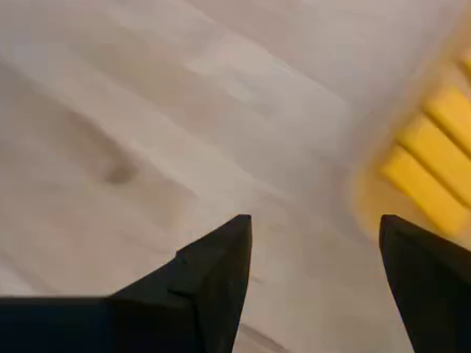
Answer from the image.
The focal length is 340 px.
the yellow wooden block seen at x=470, y=128 L-R distance from jaws (cm; count right as positive): +12.1
remaining stroke from the fingertips to the yellow wooden block seen at x=470, y=128 (cm): 14.5
